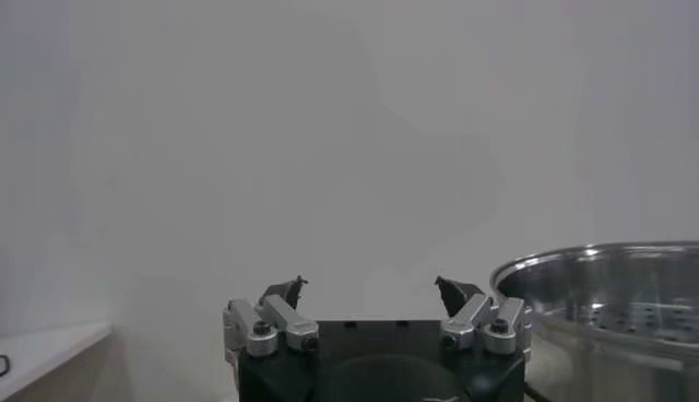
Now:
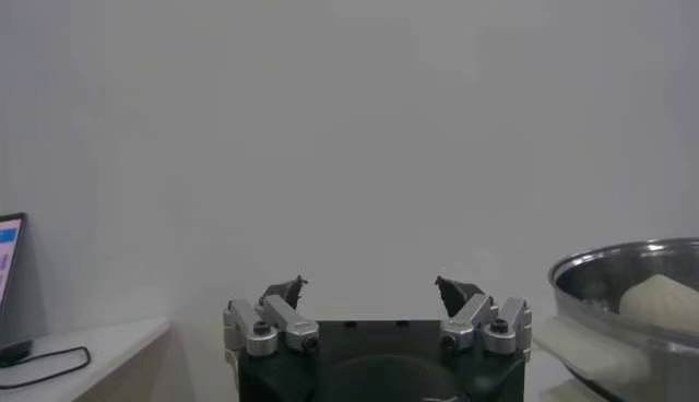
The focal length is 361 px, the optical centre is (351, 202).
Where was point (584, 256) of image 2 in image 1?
[527, 260]
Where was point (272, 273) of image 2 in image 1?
[222, 275]
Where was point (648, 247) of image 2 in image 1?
[585, 252]
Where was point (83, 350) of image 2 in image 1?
[3, 358]
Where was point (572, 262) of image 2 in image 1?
[515, 266]
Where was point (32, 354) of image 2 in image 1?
out of view
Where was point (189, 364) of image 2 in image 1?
[131, 371]
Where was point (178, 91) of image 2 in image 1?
[125, 81]
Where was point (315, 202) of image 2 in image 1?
[268, 202]
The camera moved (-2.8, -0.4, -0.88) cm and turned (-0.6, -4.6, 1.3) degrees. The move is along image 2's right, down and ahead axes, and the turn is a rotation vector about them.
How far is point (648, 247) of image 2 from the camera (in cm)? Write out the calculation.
Match in image 1: (585, 252)
Lens distortion: small
With the camera's turn undone = (585, 252) rotated by (0.6, 4.6, -1.3) degrees = (629, 245)
Parallax in x = 629 - 648 = -19 px
Pixels from centre = 629 - 351 = 278 px
Depth = (focal length · move right - pixels from centre · move ahead) / parallax = (361 · (-2.8) - 278 · (-0.88)) / (-19) = (-1010.8 - (-244.64)) / (-19) = -766.16 / (-19) = 40.3 cm
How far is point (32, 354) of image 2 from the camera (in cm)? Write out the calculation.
Match in image 1: out of view, so can't triangulate
Estimated depth ≈ 61.4 cm
